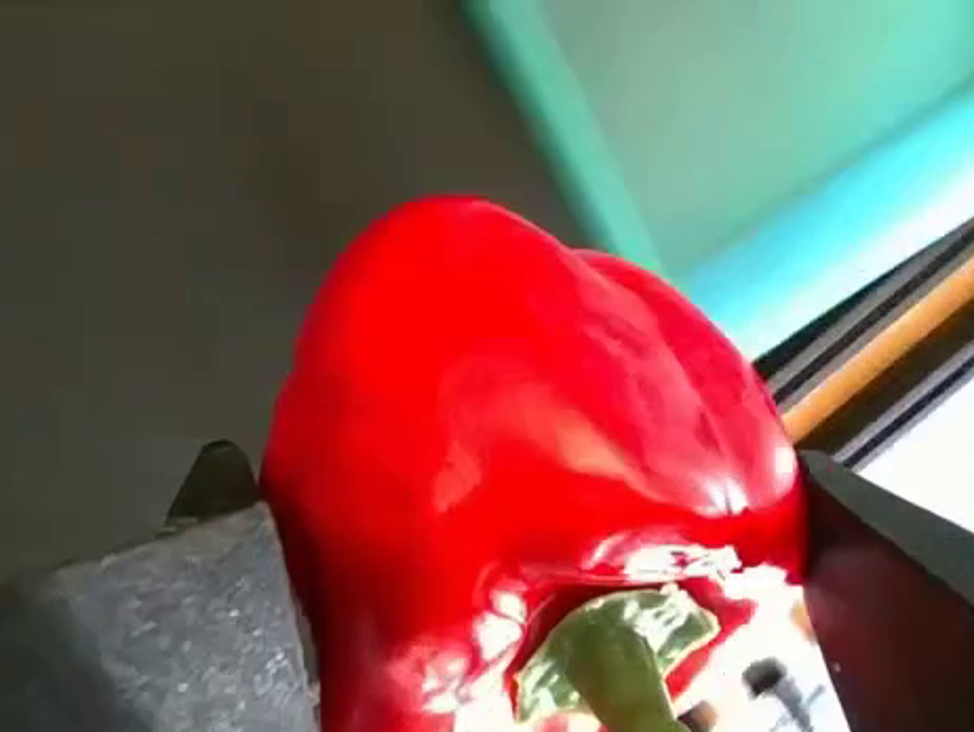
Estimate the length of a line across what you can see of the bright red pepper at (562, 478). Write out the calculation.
Physical span ≈ 6.8 cm
Edge pixels: (264, 478), (800, 478)
Apparent span = 800 - 264 = 536 px
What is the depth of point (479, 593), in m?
0.07
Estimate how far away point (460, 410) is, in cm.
7.8
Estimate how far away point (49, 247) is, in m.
0.21
